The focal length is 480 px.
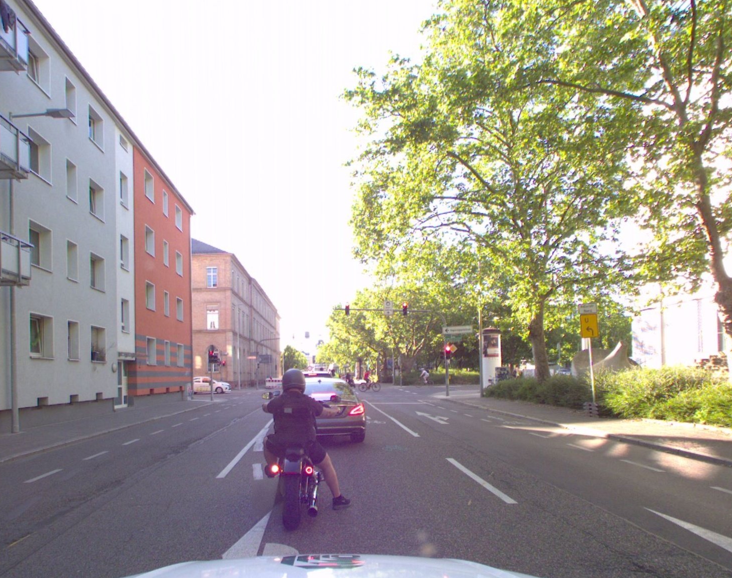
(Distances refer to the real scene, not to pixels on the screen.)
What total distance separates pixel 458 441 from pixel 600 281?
17.2m

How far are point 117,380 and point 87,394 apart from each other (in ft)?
8.40

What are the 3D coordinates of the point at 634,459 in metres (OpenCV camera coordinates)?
(4.62, 2.96, 8.62)

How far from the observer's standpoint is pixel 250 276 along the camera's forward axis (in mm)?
59375

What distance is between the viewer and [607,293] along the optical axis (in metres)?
21.8

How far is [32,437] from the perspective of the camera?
440 inches

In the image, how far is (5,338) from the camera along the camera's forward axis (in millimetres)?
12072

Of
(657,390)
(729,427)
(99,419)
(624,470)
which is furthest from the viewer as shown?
(99,419)

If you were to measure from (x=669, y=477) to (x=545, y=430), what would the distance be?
5.85 meters

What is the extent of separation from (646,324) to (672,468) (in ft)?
100

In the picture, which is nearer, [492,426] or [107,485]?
[107,485]

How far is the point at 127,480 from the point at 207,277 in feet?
144

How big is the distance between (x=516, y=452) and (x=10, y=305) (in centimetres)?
1318

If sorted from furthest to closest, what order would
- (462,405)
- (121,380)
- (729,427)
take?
(462,405)
(121,380)
(729,427)

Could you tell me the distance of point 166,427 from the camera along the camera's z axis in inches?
560

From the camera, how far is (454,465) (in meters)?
7.72

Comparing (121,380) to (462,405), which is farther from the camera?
(462,405)

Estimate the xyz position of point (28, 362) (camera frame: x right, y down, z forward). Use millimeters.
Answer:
(-9829, 2060, 12947)

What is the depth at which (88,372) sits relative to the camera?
53.9 feet

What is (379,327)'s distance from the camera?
193ft

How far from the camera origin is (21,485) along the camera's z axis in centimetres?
633

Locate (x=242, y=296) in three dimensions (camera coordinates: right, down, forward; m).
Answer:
(-14.39, 0.92, 54.93)

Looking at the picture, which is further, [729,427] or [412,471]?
[729,427]
